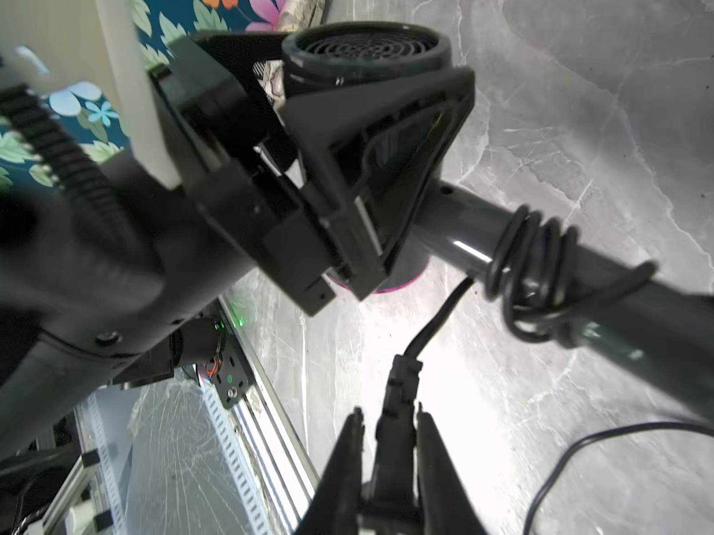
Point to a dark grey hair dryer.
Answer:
[462,240]

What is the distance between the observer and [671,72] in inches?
8.20

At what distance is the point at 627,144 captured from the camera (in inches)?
8.75

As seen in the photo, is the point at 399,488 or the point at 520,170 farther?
the point at 520,170

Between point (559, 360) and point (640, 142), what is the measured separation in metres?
0.175

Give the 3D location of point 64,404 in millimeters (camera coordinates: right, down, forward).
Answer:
(-96, 42, 109)

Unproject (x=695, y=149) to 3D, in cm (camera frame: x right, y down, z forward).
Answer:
(24.9, -8.1, 19.9)

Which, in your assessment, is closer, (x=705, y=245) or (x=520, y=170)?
(x=705, y=245)

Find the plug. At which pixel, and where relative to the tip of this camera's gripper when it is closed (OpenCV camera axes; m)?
(397, 393), offset (0.005, -0.011, 0.001)

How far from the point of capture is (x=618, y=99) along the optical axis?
226mm

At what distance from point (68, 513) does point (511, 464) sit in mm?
973

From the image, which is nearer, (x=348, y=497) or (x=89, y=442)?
(x=348, y=497)

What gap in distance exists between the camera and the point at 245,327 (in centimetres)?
46.9

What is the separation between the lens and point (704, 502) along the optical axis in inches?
7.49

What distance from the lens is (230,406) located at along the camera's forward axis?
1.521ft

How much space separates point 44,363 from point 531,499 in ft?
1.067

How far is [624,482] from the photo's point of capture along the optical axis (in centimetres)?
21.4

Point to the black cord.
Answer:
(528, 259)

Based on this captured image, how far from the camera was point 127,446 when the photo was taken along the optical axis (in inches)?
25.03

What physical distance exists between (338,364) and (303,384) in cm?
6.5
